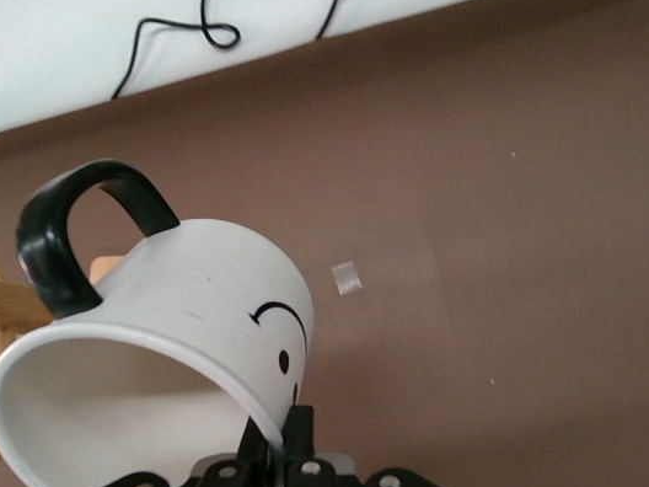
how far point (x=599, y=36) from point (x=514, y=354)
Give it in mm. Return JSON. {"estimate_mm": 360}
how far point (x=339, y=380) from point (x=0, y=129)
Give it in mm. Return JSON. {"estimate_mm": 544}
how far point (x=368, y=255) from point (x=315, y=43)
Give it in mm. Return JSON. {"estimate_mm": 267}
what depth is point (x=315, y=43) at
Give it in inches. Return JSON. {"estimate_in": 22.6}
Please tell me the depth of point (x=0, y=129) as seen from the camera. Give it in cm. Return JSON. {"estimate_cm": 61.3}
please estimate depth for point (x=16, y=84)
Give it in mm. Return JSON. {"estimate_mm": 626}
